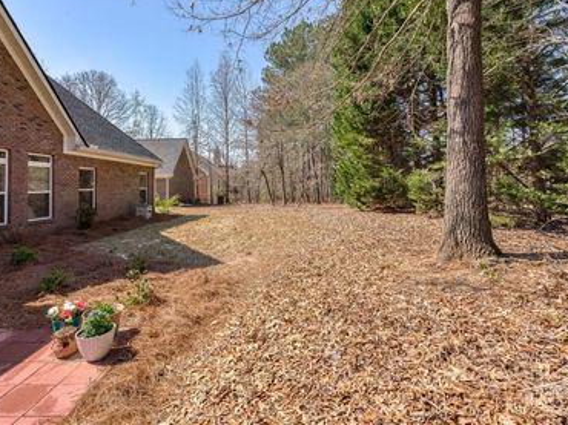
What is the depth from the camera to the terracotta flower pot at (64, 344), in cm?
307.2
